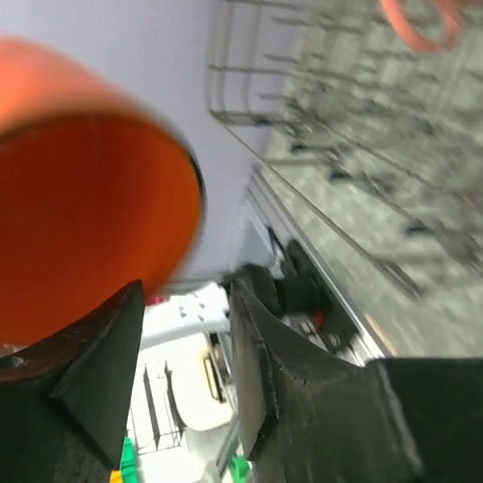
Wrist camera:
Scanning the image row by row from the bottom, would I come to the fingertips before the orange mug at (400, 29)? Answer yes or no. yes
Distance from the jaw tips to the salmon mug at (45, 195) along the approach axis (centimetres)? approximately 4.4 cm
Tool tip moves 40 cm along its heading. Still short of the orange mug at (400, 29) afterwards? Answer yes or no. no
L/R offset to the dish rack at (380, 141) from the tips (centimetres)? right by 21.8 cm
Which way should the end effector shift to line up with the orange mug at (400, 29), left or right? right
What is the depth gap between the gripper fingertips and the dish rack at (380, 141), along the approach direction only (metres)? approximately 0.308 m
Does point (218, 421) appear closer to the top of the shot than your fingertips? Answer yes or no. no
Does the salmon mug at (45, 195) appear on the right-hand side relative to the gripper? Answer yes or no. no
